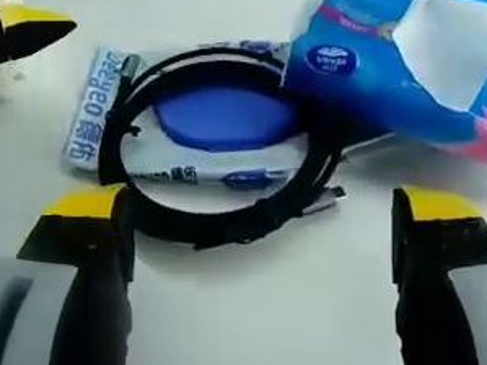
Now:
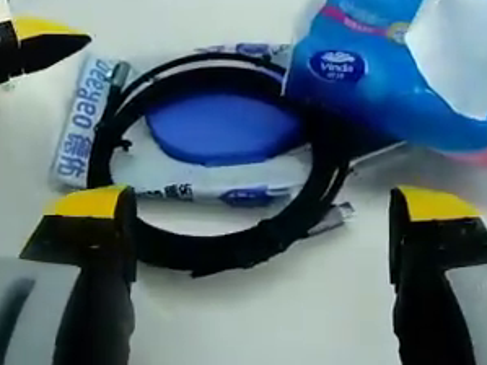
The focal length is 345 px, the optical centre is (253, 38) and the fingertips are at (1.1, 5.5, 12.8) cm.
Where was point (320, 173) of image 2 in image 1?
[314, 159]
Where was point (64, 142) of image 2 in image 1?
[76, 128]
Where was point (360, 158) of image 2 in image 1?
[352, 147]
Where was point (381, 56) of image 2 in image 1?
[373, 52]
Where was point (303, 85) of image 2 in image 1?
[301, 77]
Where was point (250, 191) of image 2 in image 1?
[249, 174]
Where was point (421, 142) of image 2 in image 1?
[409, 133]
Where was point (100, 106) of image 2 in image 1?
[111, 95]
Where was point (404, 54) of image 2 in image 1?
[393, 51]
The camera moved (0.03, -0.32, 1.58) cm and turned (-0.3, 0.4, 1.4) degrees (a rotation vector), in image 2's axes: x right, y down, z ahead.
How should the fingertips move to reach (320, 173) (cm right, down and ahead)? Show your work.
In image 1: (314, 159)
Lens distortion: too large to triangulate
Depth ~ 14.2 cm
Right of the camera ~ 2.9 cm
Down from the camera ~ 6.0 cm
Offset = (right, down, depth) - fingertips = (2.9, 6.0, 14.2) - (1.1, 5.5, 12.8) = (1.8, 0.5, 1.4) cm
If I closed now, would that point be between the fingertips? maybe
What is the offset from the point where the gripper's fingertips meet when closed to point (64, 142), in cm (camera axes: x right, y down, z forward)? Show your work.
In image 1: (76, 128)
Lens distortion: too large to triangulate
Depth ~ 17.0 cm
Right of the camera ~ -10.9 cm
Down from the camera ~ 6.0 cm
Offset = (right, down, depth) - fingertips = (-10.9, 6.0, 17.0) - (1.1, 5.5, 12.8) = (-12.0, 0.5, 4.2) cm
If I closed now, would that point be between the fingertips? no
